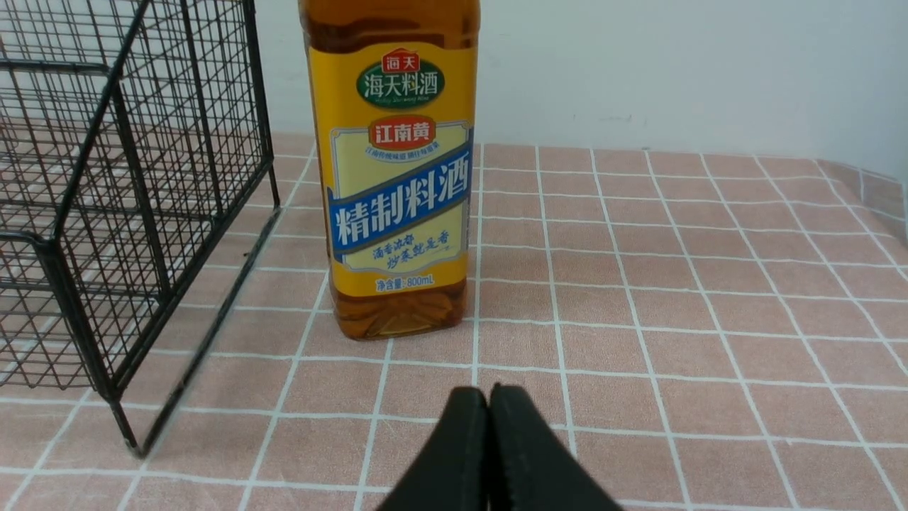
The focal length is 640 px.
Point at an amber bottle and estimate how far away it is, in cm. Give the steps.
Location: (394, 198)
Edges: (319, 169), (472, 169)
Size in pixels = 472 − 319 = 153 px
Real size ≈ 8.5 cm
Depth = focal length × real size / size in pixels = 640 × 8.5 / 153 = 35.6 cm
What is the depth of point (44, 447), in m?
0.352
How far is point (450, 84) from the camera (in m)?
0.331
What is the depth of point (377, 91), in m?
0.323
